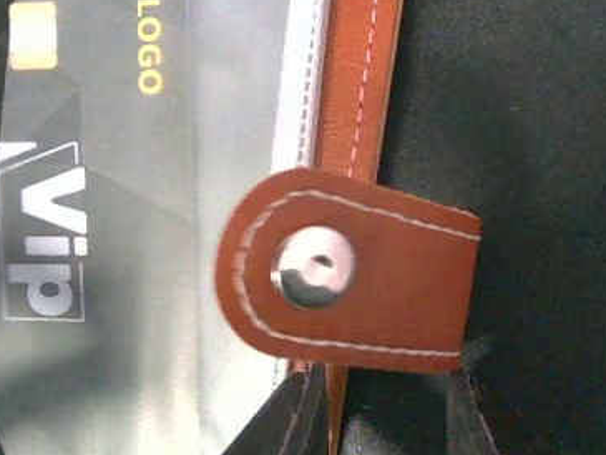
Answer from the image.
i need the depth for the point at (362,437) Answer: 10.5cm
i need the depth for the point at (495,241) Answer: 9.4cm
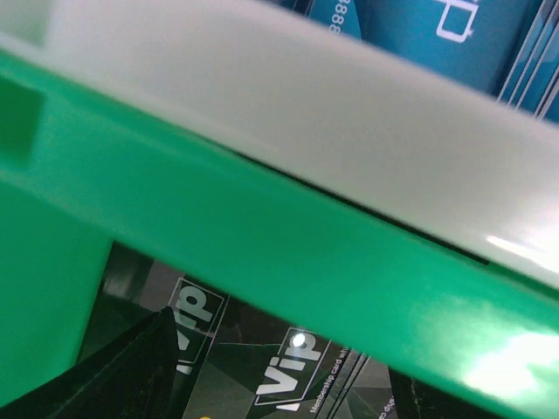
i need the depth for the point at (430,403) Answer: 7.1cm
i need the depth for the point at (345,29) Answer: 7.8cm
